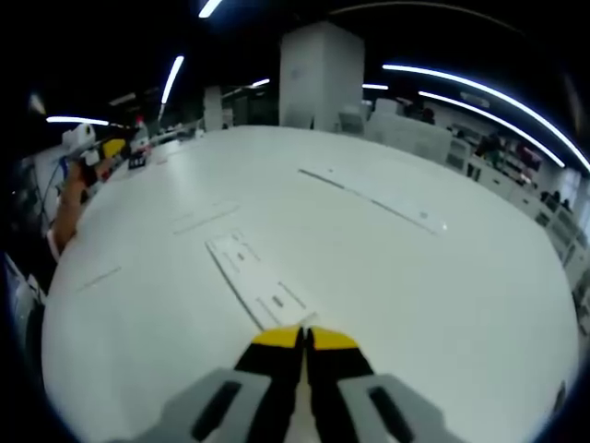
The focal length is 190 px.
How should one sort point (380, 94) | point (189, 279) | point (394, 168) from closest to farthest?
point (189, 279) < point (394, 168) < point (380, 94)

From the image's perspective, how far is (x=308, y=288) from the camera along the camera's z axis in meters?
0.152

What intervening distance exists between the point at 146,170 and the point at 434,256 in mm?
803

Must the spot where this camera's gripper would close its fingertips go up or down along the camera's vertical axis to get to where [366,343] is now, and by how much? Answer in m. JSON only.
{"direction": "down", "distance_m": 0.021}

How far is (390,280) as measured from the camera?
0.156 meters

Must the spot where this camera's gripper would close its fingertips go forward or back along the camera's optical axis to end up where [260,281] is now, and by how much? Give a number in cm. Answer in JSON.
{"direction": "forward", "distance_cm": 2.9}

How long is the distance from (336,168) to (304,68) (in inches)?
122.14

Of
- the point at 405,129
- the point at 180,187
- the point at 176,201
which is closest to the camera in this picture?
the point at 176,201

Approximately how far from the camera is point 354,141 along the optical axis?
652mm

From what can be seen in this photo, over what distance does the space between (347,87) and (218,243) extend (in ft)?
11.751

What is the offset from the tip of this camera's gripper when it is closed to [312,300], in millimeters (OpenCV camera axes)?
(-3, -3, 15)

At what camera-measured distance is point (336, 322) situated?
12.7cm

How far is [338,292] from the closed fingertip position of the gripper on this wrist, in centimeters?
2.9

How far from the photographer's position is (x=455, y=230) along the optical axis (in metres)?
0.216

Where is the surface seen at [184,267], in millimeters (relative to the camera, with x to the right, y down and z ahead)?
(-116, 34, 165)

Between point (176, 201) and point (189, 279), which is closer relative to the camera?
point (189, 279)

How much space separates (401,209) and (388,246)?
0.094 meters

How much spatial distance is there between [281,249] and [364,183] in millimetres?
214

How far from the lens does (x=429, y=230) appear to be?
215mm

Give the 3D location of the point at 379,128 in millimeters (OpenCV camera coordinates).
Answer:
(426, -573, 897)

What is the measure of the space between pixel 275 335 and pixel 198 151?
0.710 m

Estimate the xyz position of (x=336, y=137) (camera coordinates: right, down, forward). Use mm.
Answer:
(139, -379, 703)

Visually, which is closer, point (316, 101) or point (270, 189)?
point (270, 189)

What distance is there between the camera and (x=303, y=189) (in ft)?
0.968

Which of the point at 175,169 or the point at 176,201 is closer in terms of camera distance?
the point at 176,201

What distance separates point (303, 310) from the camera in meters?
0.135

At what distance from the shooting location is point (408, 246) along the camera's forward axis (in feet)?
0.625
